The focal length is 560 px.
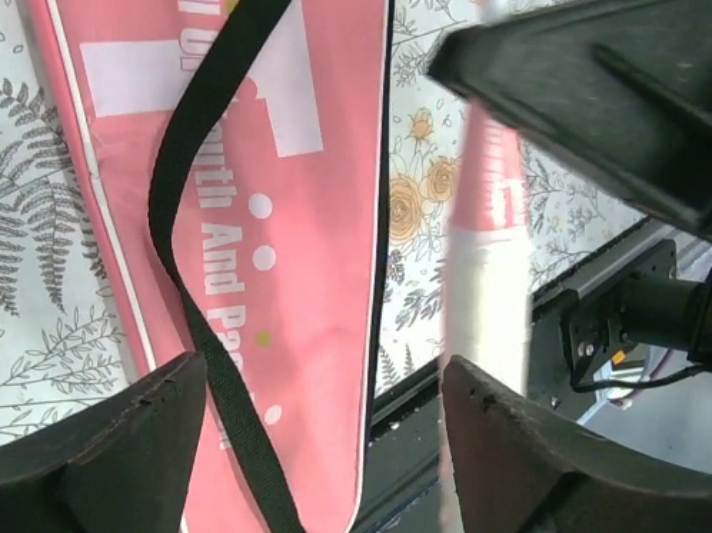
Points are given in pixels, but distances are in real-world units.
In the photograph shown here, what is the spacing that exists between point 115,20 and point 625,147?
19.0 cm

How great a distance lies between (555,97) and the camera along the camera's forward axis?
0.144 meters

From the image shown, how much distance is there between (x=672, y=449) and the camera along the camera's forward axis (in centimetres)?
66.2

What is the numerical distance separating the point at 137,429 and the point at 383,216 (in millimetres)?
232

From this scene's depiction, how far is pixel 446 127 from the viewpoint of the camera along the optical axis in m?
0.370

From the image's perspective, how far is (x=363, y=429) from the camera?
0.994ft

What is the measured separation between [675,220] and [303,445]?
19.9 centimetres

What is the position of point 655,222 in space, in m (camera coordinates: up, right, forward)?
(0.043, 0.297, 0.568)

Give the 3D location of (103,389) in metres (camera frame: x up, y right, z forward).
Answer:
(-0.056, -0.115, 0.245)

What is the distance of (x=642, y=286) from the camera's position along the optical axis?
1.674 feet

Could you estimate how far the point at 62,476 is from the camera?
6.7 cm

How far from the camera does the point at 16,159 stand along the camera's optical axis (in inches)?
8.51

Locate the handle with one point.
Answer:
[483,332]

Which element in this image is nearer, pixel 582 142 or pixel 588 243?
pixel 582 142

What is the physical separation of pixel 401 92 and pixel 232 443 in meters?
0.224

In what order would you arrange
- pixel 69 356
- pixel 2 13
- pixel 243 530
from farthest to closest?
pixel 243 530, pixel 69 356, pixel 2 13

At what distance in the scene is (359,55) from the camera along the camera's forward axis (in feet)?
0.931

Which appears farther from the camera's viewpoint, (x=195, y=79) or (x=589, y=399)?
(x=589, y=399)
